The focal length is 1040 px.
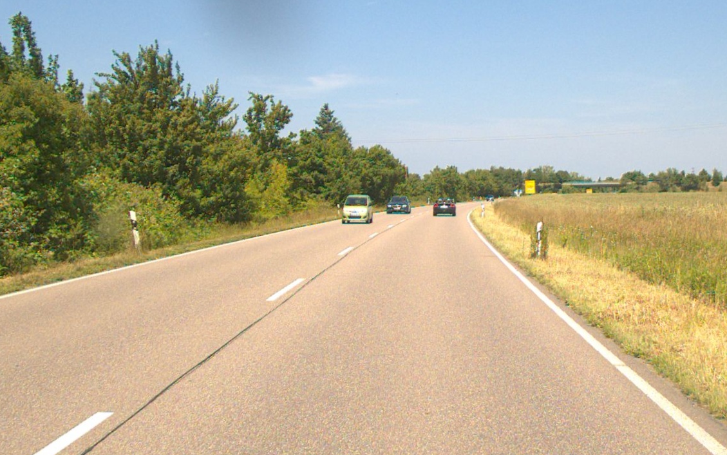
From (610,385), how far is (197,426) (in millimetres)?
3471

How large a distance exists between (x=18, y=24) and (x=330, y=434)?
77.9 feet

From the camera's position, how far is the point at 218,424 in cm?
716

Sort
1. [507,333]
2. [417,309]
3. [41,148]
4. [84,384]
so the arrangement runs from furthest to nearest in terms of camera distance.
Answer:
[41,148] > [417,309] > [507,333] > [84,384]

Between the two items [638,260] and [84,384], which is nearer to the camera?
[84,384]

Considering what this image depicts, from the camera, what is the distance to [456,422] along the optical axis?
723 centimetres

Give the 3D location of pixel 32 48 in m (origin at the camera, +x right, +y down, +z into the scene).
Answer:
(-9.03, -4.69, 29.07)

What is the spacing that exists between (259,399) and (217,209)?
4504 centimetres

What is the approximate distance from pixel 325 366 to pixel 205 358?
125cm

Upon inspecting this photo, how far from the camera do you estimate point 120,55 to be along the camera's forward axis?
143ft

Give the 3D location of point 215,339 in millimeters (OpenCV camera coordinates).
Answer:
(-1577, 1140, 11351)

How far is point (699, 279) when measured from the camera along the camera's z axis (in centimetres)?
1629

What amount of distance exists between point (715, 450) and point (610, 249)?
19.0 metres

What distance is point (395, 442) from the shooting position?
6.60 meters

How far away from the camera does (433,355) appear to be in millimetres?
10168

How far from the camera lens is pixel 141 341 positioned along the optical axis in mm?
11135

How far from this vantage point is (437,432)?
22.4ft

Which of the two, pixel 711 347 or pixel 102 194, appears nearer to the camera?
pixel 711 347

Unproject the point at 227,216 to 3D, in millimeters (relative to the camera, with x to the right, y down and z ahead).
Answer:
(-6646, -519, 51712)

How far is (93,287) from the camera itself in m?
17.9

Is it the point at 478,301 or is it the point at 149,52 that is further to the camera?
the point at 149,52

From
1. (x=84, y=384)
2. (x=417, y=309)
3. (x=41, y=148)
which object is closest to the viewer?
(x=84, y=384)

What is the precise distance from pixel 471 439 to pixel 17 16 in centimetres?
2415
